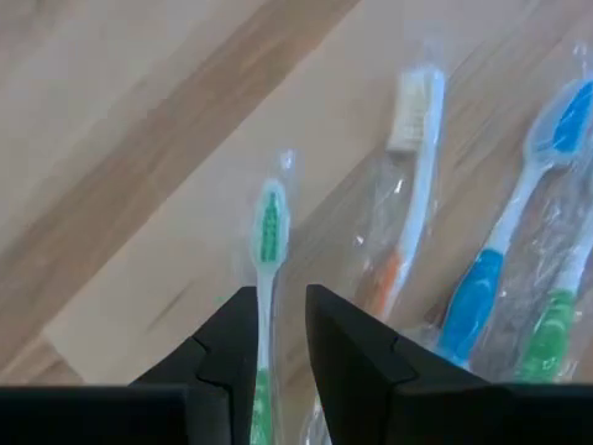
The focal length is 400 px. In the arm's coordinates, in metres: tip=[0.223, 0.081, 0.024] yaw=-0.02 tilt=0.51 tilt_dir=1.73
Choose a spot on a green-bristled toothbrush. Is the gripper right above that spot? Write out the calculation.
Green-bristled toothbrush: pixel (272, 221)
Spot straight below the gripper: (286, 294)
Offset right in the picture ~ -0.005 m
Offset up in the picture ~ 0.026 m
Picture right, in the arm's axes = (cos(yaw), sin(yaw)) = (cos(-0.02), sin(-0.02)) = (1.000, -0.020)
Picture up, in the arm's axes = (-sin(yaw), cos(yaw)) = (0.020, 1.000)
Move = offset right * picture right + offset up * picture up = -0.005 * (1.000, -0.020) + 0.026 * (0.020, 1.000) = (-0.004, 0.026) m
Goal = tip + move = (0.223, 0.081) + (-0.004, 0.026) = (0.219, 0.107) m
Length of the move = sqrt((-0.004)**2 + 0.026**2) = 0.026 m
Lined up (within 0.02 m)? 0.026 >= 0.02, so no
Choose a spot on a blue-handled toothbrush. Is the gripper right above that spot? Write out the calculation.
Blue-handled toothbrush: pixel (555, 140)
Spot straight below the gripper: (286, 294)
Offset right in the picture ~ 0.090 m
Offset up in the picture ~ 0.051 m
Picture right, in the arm's axes = (cos(yaw), sin(yaw)) = (cos(-0.02), sin(-0.02)) = (1.000, -0.020)
Picture up, in the arm's axes = (-sin(yaw), cos(yaw)) = (0.020, 1.000)
Move = offset right * picture right + offset up * picture up = 0.090 * (1.000, -0.020) + 0.051 * (0.020, 1.000) = (0.091, 0.049) m
Goal = tip + move = (0.223, 0.081) + (0.091, 0.049) = (0.314, 0.130) m
Length of the move = sqrt(0.091**2 + 0.049**2) = 0.103 m
Lined up (within 0.02 m)? 0.103 >= 0.02, so no
